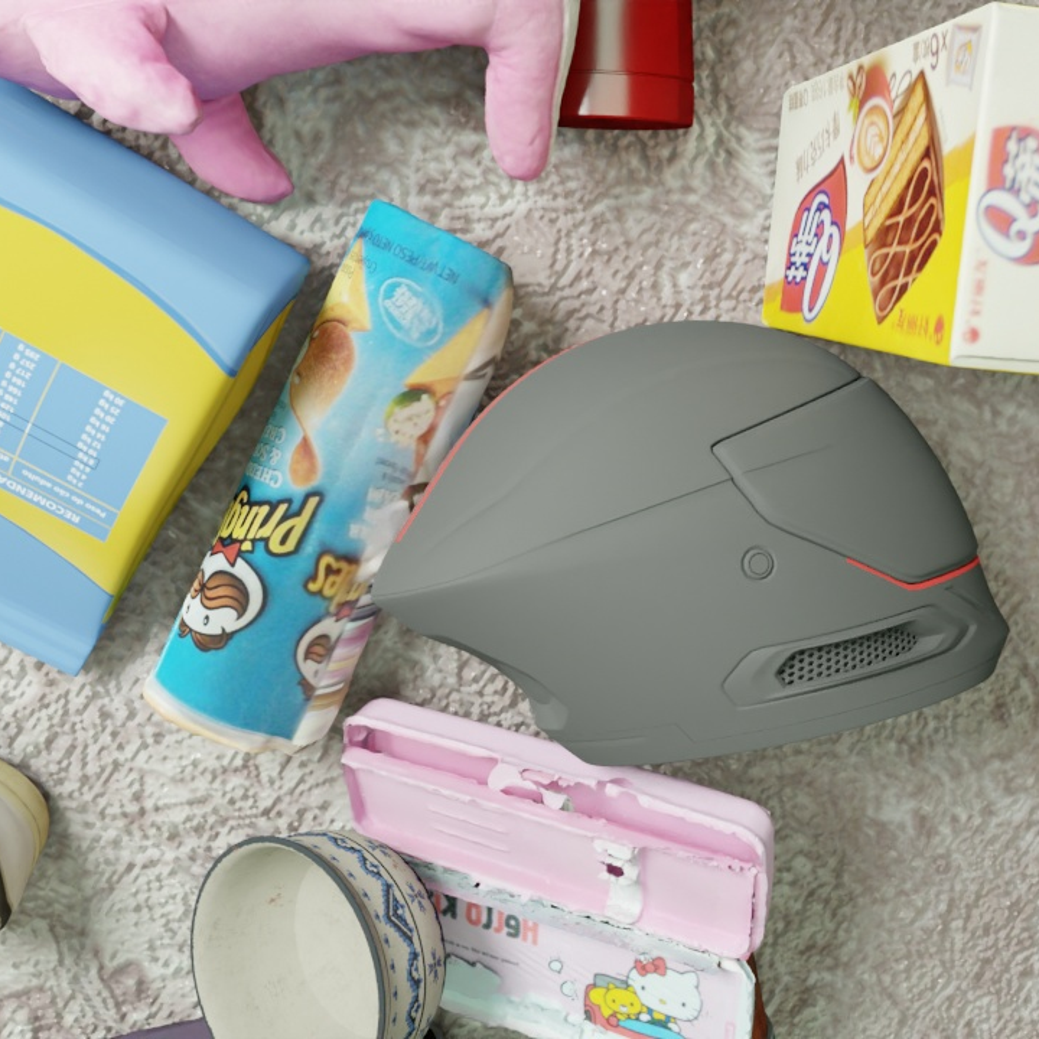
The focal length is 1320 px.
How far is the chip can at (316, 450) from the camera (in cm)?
55.9
